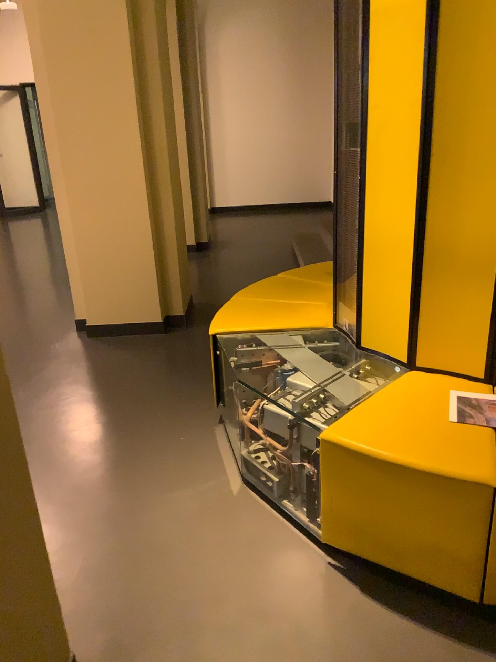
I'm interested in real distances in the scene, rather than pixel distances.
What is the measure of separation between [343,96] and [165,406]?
1.76 metres

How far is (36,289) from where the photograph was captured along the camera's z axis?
488 cm

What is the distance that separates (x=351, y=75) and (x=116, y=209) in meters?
2.02

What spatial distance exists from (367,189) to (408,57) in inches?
18.4

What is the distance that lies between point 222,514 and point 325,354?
2.53ft

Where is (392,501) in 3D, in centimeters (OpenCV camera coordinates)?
(43, 53, 163)

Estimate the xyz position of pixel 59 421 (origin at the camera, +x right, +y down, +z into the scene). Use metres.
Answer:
(-0.97, 0.51, 2.84)

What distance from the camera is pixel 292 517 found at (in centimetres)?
206

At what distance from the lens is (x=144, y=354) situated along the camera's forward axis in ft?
11.9

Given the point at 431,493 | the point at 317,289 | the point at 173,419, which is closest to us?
the point at 431,493

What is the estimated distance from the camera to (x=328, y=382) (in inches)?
82.7

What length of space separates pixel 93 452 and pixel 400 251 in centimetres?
164

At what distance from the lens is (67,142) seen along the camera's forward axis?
3.61 metres

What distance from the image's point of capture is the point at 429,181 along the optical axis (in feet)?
6.17

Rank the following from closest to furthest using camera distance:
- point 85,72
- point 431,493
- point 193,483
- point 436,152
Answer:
point 431,493
point 436,152
point 193,483
point 85,72

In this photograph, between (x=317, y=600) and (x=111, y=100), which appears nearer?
(x=317, y=600)

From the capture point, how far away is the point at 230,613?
168 cm

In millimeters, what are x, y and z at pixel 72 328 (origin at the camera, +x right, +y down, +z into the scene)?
(-1307, 35, 4105)

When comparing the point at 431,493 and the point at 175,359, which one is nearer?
the point at 431,493

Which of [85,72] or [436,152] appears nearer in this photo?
[436,152]

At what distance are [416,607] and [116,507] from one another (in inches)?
45.6

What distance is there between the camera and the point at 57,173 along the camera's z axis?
374cm

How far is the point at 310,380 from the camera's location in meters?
2.14
